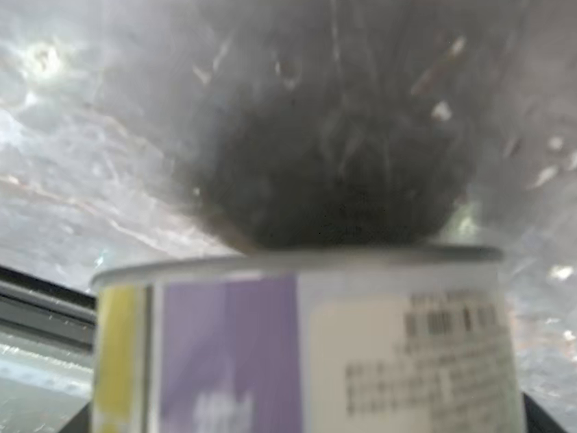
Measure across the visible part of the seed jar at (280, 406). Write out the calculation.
Real span ≈ 6.6 cm
Edges: (94, 406), (521, 406)
Span in the image = 521 - 94 = 427 px
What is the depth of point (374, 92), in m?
0.078
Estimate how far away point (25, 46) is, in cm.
7.8
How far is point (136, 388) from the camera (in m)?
0.064
